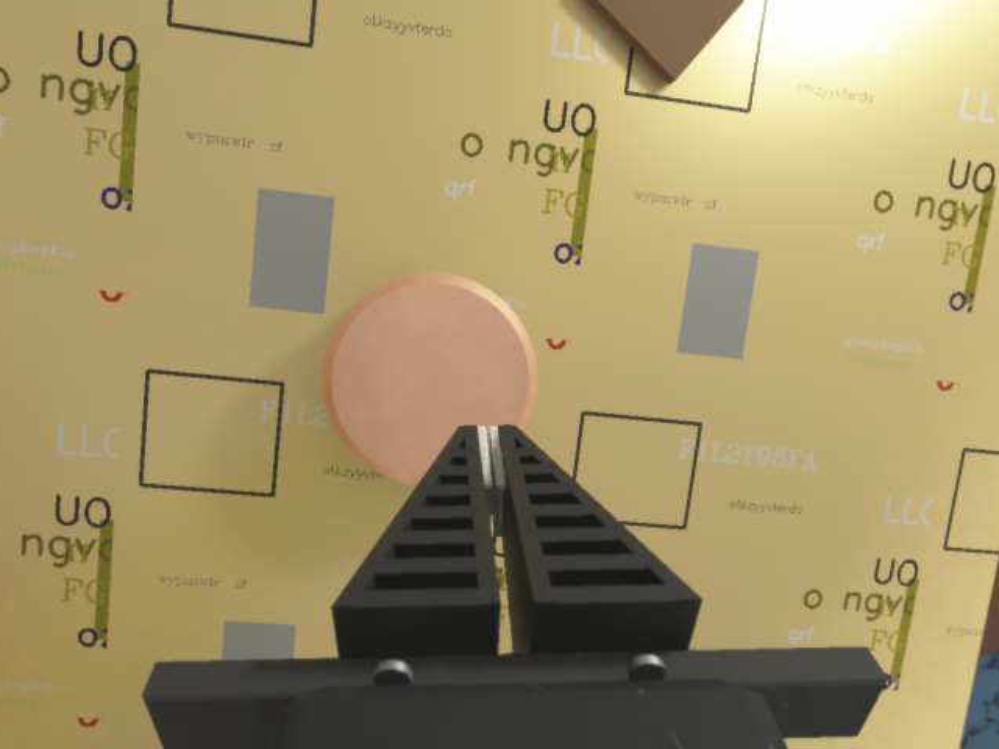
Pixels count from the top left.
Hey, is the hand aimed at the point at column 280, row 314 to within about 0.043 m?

no

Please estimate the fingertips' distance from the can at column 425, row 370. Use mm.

The gap is 110 mm.

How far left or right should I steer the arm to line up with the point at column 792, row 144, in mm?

Approximately 148 mm right.

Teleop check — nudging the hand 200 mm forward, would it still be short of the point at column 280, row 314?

no

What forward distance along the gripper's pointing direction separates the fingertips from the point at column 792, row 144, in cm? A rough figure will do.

Estimated 18 cm.

